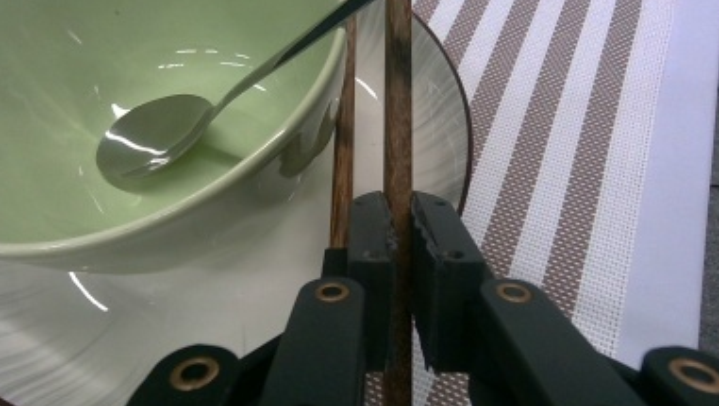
Tell me the distance from the viewpoint to the white saucer at (246,289). Give it in centimeters. Leave out the unit.
=> 13.5
How far away from the viewer does point (70,99) sit? Give it in centimeters. Leave out the unit.
=> 14.7
Work out whether point (612,233) or point (455,0) is the more distant one.
=> point (455,0)
Which one is less deep in the scene, the silver spoon at (150,142) or point (567,325)?
=> point (567,325)
How far would I have to move to get from the silver spoon at (150,142) to the white saucer at (246,289) in a straight line? Give it in centimeters. Leave out the unit.
=> 6.3
